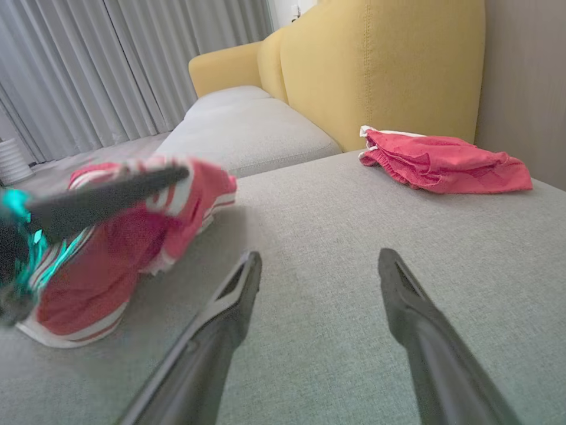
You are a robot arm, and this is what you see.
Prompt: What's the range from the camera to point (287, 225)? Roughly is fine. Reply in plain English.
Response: That's 0.3 m.

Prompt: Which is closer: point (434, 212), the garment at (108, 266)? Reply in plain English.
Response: The garment at (108, 266) is nearer.

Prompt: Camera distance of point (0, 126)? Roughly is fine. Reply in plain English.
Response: Roughly 3.2 m.

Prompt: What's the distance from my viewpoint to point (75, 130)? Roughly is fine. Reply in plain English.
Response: Close to 3.6 m.

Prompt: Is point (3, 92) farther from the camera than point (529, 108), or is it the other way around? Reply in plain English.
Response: Point (3, 92), it's more distant.

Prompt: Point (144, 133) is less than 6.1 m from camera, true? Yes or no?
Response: Yes

